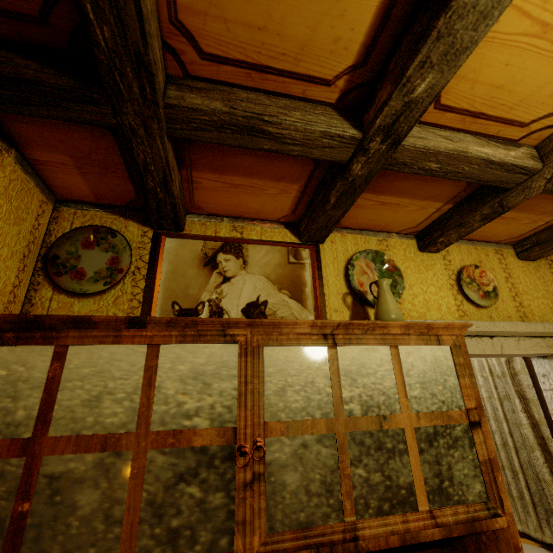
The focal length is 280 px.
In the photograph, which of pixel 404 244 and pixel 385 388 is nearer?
pixel 385 388

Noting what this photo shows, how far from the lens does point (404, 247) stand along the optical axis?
6.11 feet

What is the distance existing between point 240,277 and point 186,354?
27.8 inches

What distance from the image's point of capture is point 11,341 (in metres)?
0.79

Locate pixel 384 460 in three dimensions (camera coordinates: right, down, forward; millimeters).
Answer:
(358, 608, 912)

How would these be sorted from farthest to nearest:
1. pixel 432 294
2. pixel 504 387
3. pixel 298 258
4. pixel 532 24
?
pixel 504 387 → pixel 432 294 → pixel 298 258 → pixel 532 24

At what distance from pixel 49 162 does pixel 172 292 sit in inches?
30.3

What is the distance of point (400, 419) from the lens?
0.97 meters

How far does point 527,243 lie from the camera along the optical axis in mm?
2004

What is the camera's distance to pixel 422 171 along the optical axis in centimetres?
118

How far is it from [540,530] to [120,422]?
12.4 feet

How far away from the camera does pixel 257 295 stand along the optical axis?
1499 millimetres

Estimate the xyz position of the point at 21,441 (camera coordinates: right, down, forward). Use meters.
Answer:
(-0.66, 0.43, 0.71)

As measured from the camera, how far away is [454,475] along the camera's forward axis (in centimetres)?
94

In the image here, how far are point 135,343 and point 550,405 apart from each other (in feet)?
8.44

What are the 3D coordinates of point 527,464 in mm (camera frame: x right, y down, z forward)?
(2392, 1791, 2635)

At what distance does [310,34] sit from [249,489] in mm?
1285

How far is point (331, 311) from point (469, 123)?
1038 millimetres

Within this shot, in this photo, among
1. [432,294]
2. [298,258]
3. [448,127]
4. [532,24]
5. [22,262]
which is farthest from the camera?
[432,294]

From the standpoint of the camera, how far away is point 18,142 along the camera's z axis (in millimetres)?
1109

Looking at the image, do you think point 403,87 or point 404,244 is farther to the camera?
point 404,244

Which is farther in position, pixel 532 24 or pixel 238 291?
pixel 238 291

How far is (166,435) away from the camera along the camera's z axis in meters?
0.76
